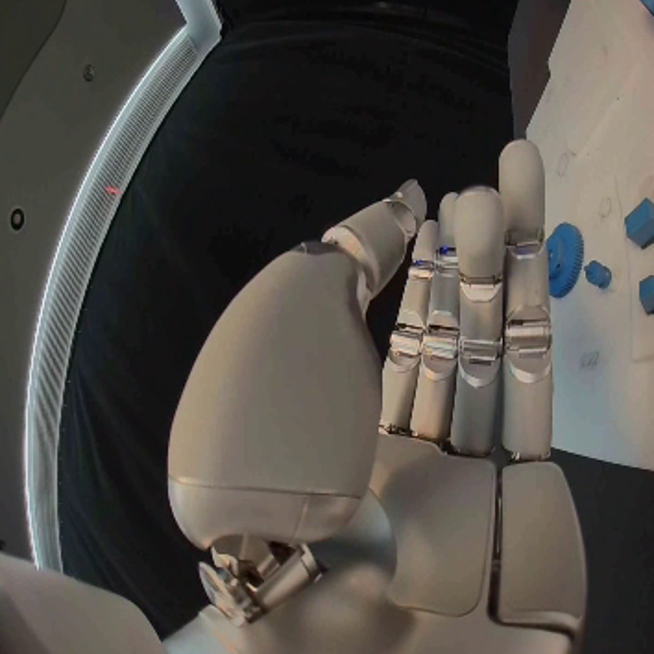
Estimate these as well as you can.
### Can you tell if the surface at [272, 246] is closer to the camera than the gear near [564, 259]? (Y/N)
N

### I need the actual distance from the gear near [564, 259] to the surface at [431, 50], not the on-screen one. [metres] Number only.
0.93

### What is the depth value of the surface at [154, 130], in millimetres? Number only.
1129

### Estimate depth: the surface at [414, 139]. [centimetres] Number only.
61

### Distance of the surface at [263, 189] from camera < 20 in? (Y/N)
N

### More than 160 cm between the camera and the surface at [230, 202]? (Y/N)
N

